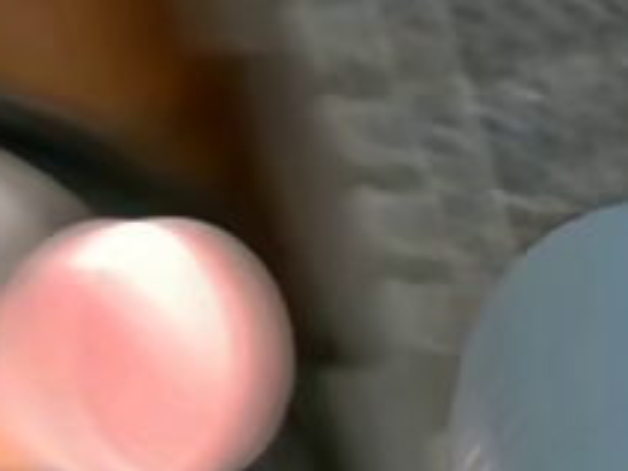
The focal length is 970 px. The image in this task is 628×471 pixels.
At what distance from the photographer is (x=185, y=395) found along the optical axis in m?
0.293

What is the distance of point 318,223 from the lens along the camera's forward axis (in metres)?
0.424

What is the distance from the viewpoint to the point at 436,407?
404 millimetres

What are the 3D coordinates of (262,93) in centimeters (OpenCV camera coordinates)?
(-2.1, -6.2, 42.8)

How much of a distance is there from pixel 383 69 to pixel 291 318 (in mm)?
116

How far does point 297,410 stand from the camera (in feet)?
1.387

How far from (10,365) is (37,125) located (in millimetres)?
118

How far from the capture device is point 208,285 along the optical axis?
0.306 m

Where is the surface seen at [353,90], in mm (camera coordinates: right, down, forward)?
(18, -60, 404)

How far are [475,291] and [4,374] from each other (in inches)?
8.03

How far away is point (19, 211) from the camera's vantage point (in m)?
0.345

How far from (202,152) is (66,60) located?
2.67 inches

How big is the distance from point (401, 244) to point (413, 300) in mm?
24

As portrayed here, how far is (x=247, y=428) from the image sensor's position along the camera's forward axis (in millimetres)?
302

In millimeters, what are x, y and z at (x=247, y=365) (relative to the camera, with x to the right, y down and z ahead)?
(-20, 41, 307)

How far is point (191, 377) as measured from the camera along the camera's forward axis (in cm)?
29.7

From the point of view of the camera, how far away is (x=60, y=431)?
0.260 metres
